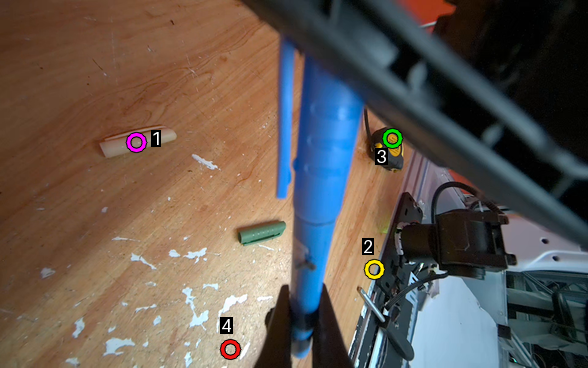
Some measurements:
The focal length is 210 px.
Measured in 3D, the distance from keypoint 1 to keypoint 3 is 15.2 inches.
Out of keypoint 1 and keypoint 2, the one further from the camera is keypoint 2.
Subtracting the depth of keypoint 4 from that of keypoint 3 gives 7.3 inches.
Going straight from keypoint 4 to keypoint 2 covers 9.3 inches.
